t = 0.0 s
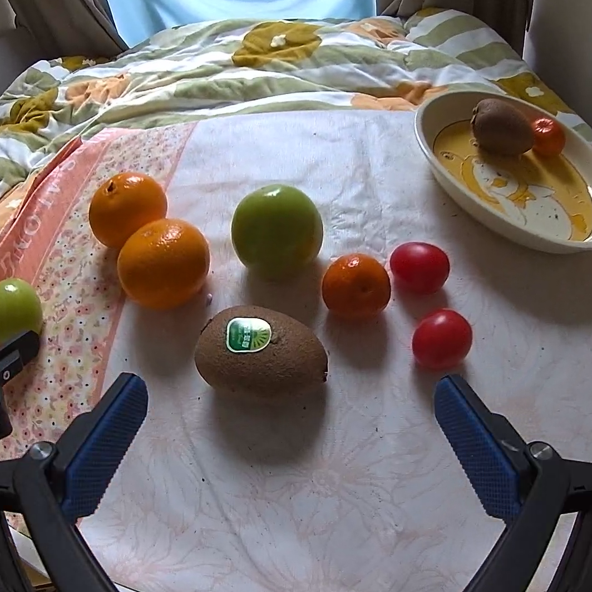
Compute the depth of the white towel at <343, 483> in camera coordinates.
144 mm.
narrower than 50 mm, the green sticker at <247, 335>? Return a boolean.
True
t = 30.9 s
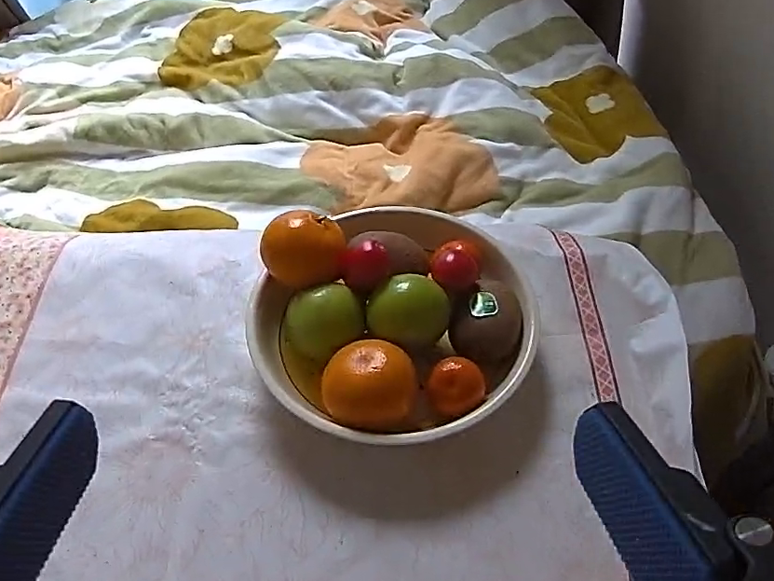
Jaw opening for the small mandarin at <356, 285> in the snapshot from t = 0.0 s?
37 mm.
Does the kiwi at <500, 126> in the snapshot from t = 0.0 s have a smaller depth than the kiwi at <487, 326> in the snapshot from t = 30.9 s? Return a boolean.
True
